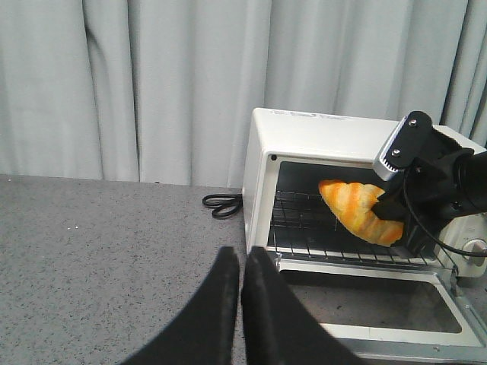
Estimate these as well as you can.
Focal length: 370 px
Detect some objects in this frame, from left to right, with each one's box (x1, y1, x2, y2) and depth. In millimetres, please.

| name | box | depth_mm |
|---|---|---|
| white curtain | [0, 0, 487, 186] | 696 |
| white toaster oven | [242, 109, 487, 363] | 522 |

